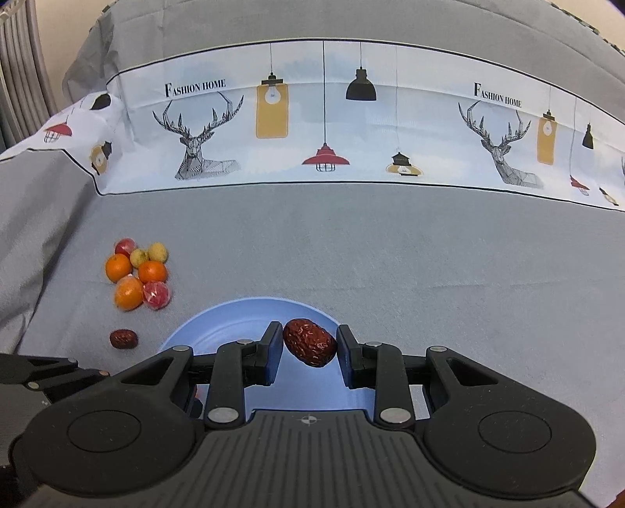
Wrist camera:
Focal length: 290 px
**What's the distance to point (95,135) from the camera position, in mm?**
Roughly 409 millimeters.

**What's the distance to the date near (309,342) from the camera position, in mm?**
Roughly 132 millimeters.

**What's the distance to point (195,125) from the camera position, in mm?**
Roughly 508 millimeters.

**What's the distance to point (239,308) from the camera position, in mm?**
Roughly 274 millimeters.

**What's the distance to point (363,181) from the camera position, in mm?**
Roughly 449 millimeters.

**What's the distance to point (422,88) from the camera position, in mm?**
Roughly 455 millimeters.

